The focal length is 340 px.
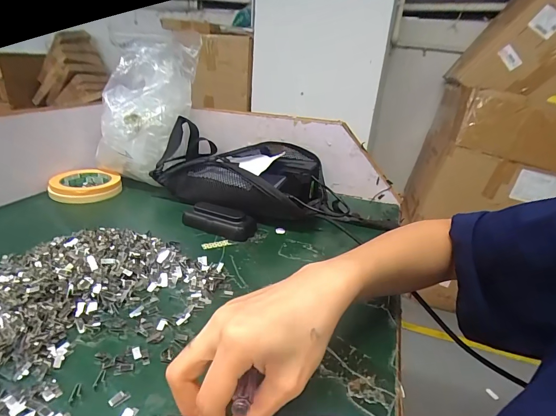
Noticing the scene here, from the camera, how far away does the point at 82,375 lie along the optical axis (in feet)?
0.845

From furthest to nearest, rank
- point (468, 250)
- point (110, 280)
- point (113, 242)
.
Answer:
point (113, 242) > point (110, 280) > point (468, 250)

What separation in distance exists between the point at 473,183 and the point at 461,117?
24.3 centimetres

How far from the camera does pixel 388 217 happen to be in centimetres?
55.1

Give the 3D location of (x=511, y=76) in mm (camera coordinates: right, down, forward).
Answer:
(829, -466, 1187)

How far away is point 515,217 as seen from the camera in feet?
0.923

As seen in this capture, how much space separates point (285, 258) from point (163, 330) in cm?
17.1

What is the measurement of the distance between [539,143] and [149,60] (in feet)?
4.181

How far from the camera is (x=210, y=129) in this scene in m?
0.636

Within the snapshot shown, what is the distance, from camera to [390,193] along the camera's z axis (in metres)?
0.599

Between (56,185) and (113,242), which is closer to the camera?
(113,242)

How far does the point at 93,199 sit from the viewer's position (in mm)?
551

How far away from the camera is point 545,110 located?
45.16 inches

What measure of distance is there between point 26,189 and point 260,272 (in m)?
0.448

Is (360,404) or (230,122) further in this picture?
(230,122)

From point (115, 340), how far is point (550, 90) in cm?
146.3

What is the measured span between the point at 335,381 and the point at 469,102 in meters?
1.248

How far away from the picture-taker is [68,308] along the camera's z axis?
0.310m

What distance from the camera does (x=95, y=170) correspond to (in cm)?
61.2

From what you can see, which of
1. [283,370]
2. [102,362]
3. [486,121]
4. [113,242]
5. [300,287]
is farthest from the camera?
[486,121]

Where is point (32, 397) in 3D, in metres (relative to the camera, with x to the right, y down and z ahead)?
(-0.172, 0.133, 0.235)

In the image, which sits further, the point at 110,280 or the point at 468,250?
the point at 110,280

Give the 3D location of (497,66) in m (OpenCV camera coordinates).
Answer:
(0.796, -0.513, 1.214)
